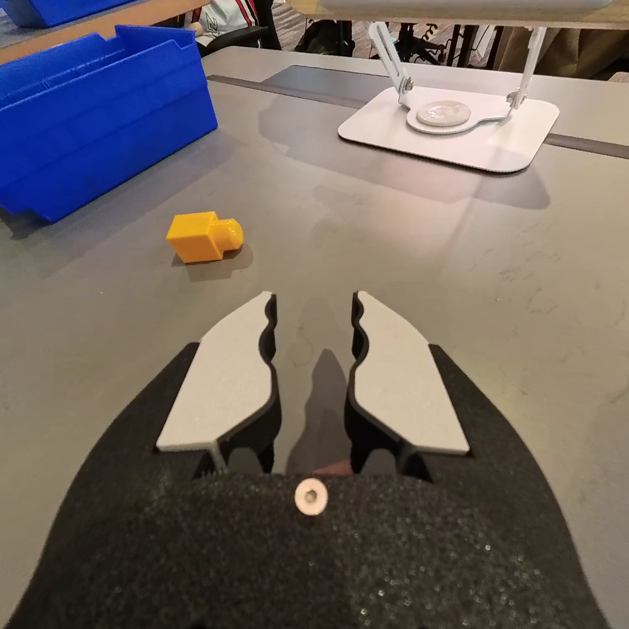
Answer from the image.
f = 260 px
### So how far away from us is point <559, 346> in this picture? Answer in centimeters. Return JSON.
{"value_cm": 16.8}

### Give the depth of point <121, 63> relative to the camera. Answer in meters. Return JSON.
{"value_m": 0.284}

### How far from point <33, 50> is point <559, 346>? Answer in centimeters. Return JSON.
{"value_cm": 85.8}

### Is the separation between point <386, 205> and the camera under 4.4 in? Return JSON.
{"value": false}

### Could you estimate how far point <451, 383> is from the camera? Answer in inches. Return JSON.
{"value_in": 3.1}

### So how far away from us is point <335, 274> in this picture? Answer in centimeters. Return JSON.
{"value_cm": 22.4}

